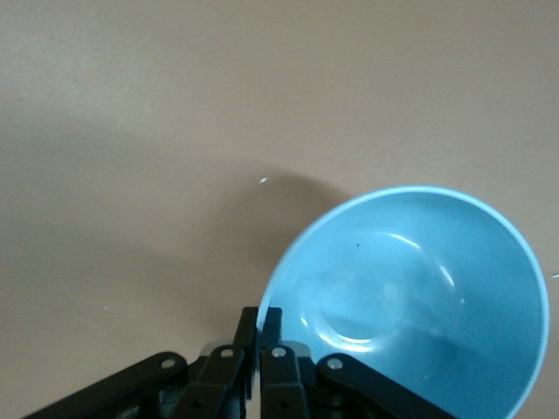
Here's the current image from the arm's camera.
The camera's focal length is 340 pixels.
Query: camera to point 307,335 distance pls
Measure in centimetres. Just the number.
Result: 18.8
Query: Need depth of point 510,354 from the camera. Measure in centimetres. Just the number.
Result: 15.8
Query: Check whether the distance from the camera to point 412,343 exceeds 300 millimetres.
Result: No
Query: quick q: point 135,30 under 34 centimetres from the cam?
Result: Yes
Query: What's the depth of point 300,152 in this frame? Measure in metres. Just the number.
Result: 0.223
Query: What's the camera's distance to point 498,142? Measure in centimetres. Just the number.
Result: 23.6
